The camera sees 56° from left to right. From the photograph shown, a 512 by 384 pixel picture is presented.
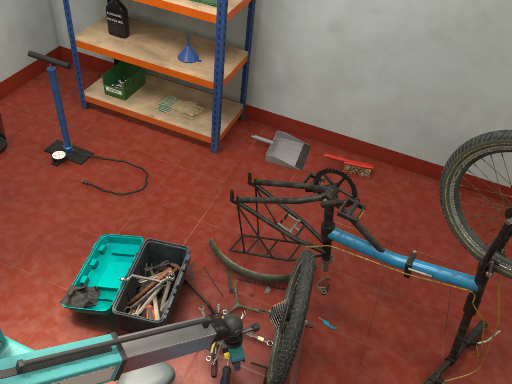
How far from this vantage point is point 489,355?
1.986m

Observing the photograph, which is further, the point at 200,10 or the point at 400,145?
the point at 400,145

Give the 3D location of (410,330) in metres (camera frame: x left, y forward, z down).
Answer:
(-0.648, 2.035, 0.581)

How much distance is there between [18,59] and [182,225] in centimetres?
157.0

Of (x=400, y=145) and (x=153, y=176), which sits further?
(x=400, y=145)

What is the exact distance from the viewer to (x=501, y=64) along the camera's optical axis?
225.3 centimetres

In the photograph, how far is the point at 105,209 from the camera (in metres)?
2.355

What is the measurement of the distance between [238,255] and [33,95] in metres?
1.723

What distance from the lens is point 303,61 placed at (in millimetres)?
2628

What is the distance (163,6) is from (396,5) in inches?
42.94

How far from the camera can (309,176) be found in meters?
2.005

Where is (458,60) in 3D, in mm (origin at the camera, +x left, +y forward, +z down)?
(-966, 2315, -627)

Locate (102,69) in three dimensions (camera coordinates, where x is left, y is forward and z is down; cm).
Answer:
(101.8, 321.9, -81.2)

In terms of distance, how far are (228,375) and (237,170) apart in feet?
3.862

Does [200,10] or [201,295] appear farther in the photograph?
[200,10]

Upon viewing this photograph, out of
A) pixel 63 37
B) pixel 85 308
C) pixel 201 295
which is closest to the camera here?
pixel 85 308

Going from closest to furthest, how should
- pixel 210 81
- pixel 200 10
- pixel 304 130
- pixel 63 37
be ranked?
1. pixel 200 10
2. pixel 210 81
3. pixel 304 130
4. pixel 63 37

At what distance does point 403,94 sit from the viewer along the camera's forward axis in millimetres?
2528

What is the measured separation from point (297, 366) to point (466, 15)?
5.545 ft

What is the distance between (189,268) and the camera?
2148mm

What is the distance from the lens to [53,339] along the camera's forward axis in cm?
185.1

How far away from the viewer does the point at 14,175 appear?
2.461 meters

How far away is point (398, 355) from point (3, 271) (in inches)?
65.73
